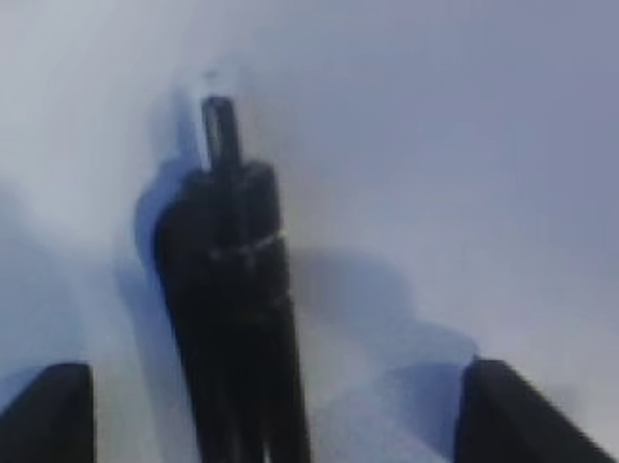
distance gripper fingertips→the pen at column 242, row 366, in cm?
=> 1.3 cm
